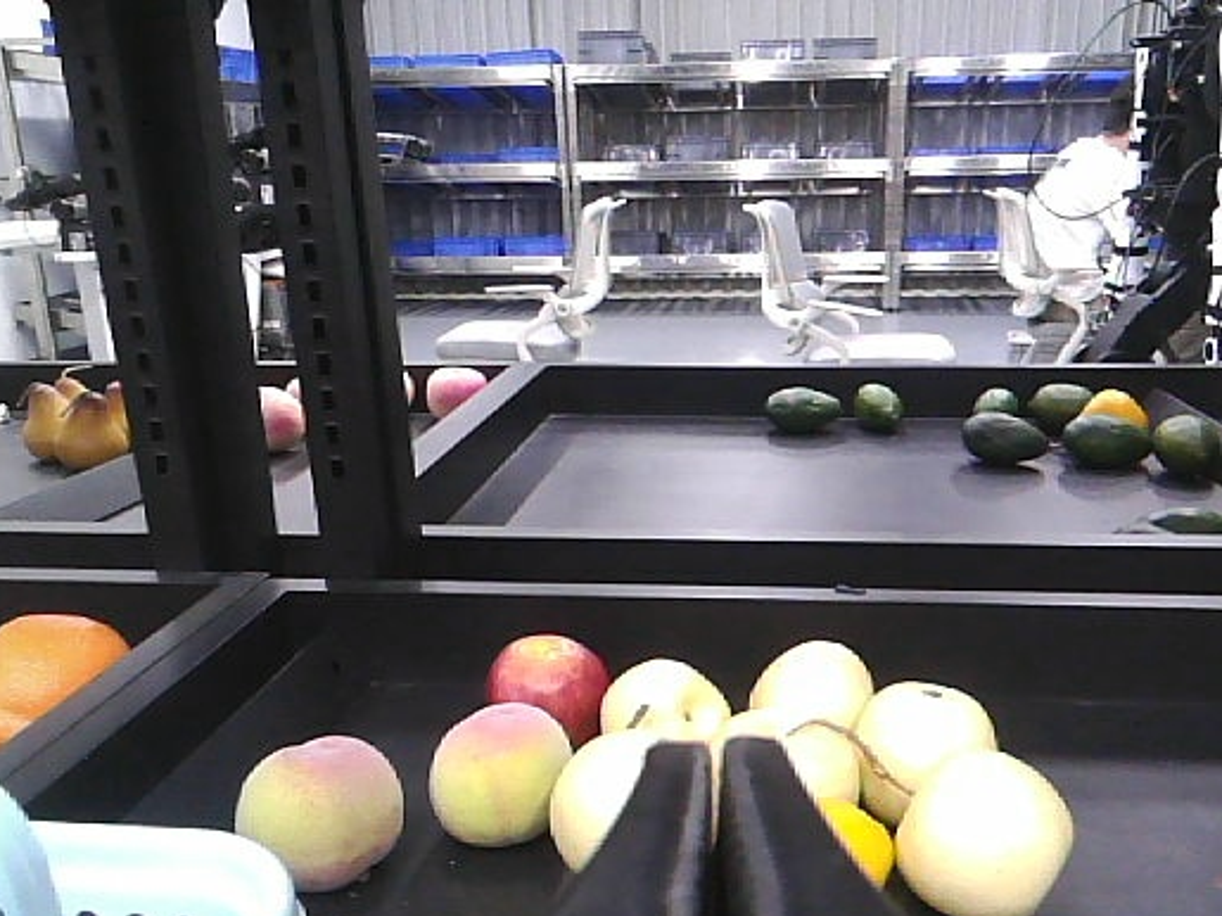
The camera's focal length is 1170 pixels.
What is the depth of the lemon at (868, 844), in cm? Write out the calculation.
Physical size ~ 4.1 cm
Endpoints: (834, 798), (888, 870)
Apparent size = sqrt((888 - 834)**2 + (870 - 798)**2) = 90 px
Depth = focal length * physical size / apparent size = 1170 * 4.1 / 90 = 53.3 cm
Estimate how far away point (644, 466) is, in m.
1.328
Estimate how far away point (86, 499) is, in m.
1.188
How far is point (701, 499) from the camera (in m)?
1.200
